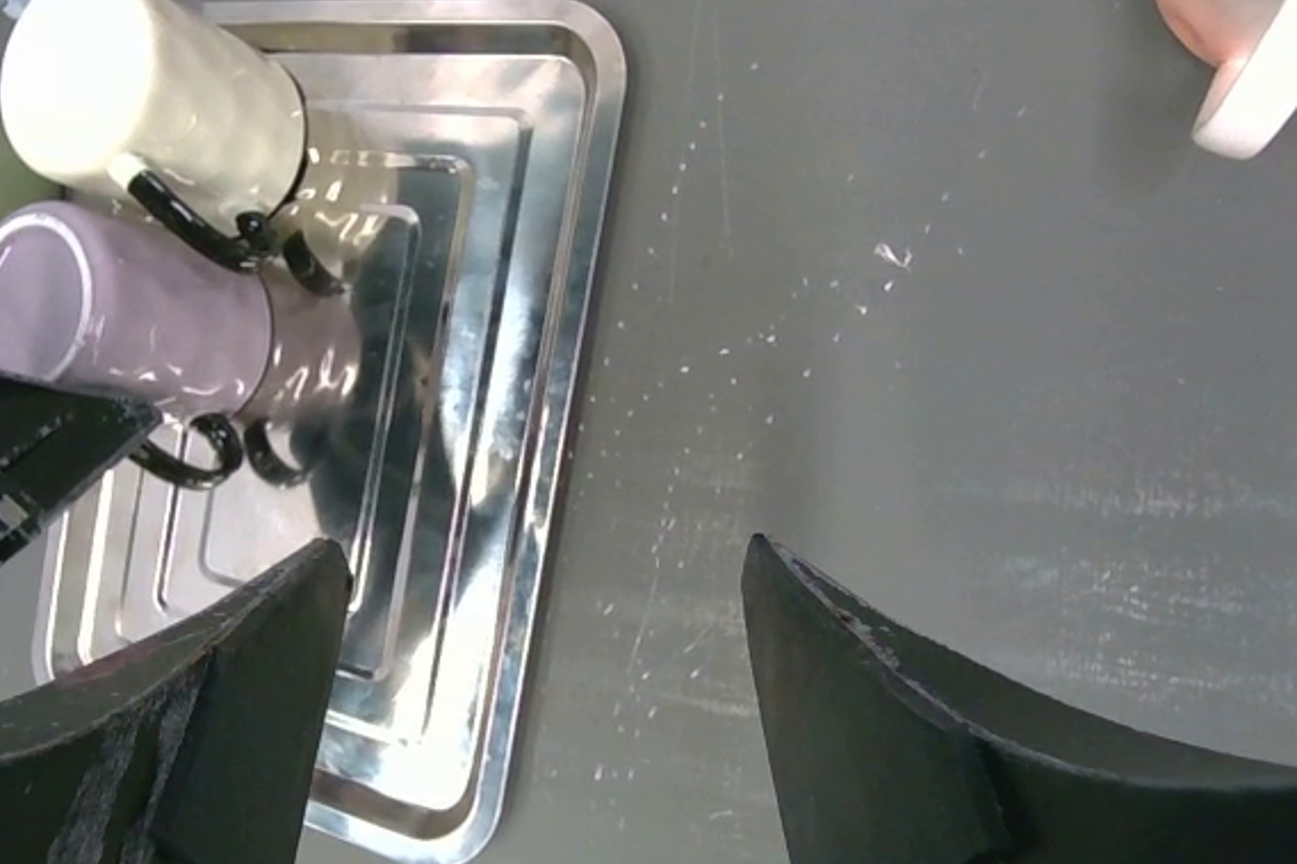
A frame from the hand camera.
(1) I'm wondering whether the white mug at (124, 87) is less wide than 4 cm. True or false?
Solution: False
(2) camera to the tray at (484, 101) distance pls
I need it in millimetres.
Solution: 366 mm
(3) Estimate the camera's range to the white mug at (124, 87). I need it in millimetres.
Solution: 322 mm
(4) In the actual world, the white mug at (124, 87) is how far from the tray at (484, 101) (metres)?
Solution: 0.135 m
